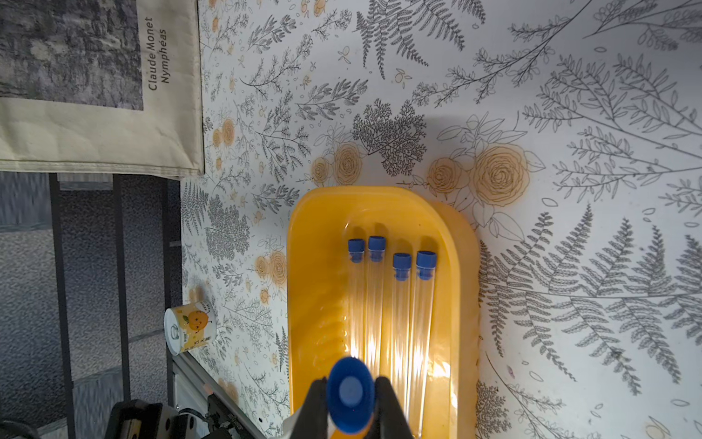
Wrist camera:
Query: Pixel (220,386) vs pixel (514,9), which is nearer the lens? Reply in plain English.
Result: Of pixel (220,386) and pixel (514,9), the lower depth value goes to pixel (514,9).
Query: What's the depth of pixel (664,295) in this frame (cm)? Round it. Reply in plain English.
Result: The range from the camera to pixel (664,295) is 17 cm.
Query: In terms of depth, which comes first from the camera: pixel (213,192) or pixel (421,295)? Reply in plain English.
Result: Between pixel (213,192) and pixel (421,295), the one that comes first in depth is pixel (421,295).
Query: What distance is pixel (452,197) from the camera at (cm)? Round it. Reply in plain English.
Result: The depth at pixel (452,197) is 25 cm.
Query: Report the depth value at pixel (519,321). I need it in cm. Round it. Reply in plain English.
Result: Looking through the camera, pixel (519,321) is about 22 cm away.
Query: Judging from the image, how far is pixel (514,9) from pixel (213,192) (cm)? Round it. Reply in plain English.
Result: A string stretched from pixel (514,9) to pixel (213,192) would measure 48 cm.
